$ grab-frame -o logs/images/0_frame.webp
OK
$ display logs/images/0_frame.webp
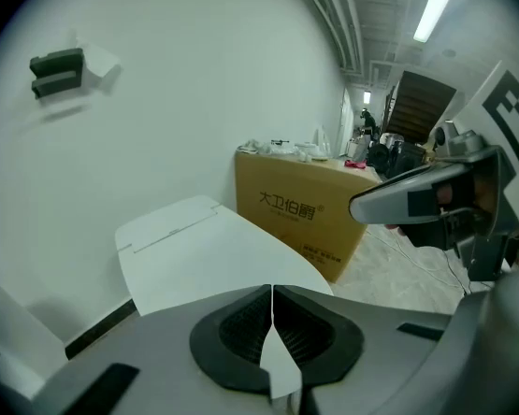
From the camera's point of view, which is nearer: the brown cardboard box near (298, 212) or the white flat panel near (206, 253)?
the white flat panel
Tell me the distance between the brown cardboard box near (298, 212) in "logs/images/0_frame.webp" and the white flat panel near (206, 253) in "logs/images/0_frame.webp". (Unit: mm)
506 millimeters
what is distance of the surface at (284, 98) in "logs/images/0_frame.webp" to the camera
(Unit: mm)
1063 millimeters
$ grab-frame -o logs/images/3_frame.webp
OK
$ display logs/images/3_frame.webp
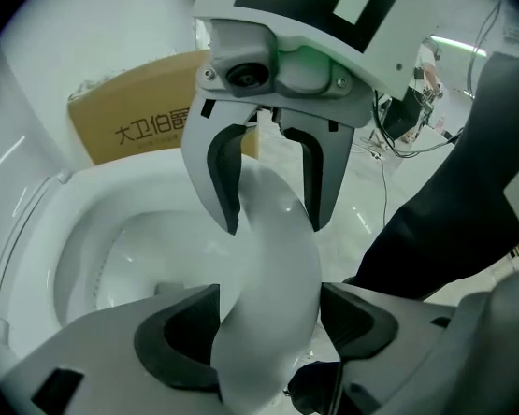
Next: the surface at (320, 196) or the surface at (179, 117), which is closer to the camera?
the surface at (320, 196)
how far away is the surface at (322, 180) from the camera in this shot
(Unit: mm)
87 millimeters
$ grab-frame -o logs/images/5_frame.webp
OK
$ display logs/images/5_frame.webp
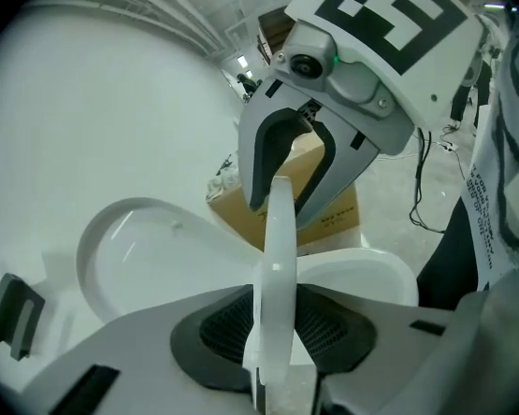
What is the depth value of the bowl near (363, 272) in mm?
386 millimeters
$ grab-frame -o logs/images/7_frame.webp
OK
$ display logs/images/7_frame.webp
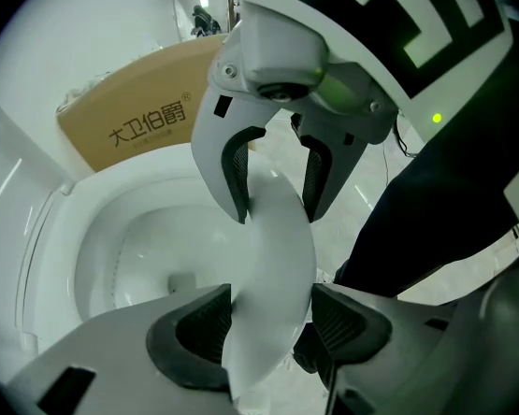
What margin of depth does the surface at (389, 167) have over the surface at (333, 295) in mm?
825 millimeters
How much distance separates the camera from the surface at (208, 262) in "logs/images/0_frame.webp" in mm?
332 millimeters
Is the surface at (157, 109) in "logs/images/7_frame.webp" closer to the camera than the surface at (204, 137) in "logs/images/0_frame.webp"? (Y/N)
Y
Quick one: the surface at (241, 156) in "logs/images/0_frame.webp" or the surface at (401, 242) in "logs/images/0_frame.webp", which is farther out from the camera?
the surface at (401, 242) in "logs/images/0_frame.webp"
